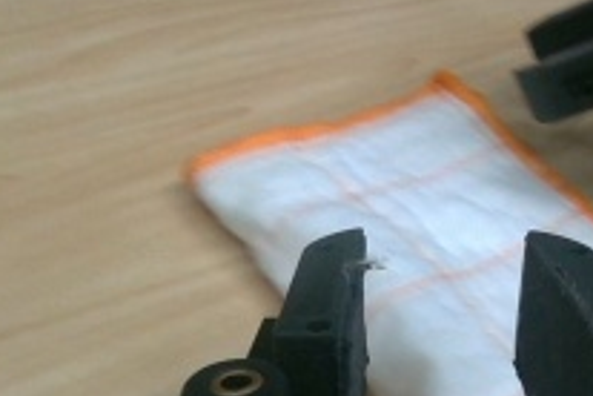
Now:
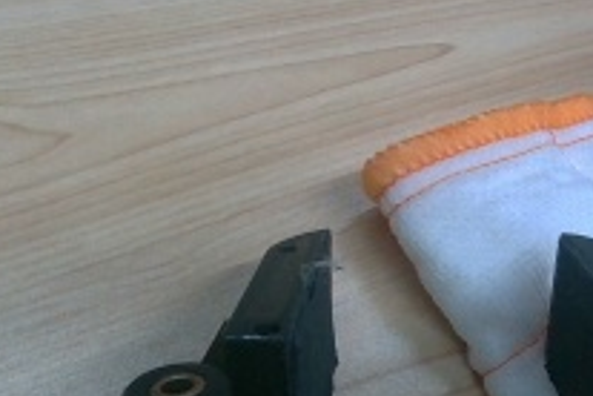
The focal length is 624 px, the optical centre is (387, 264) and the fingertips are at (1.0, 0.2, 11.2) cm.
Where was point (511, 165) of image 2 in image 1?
[270, 164]
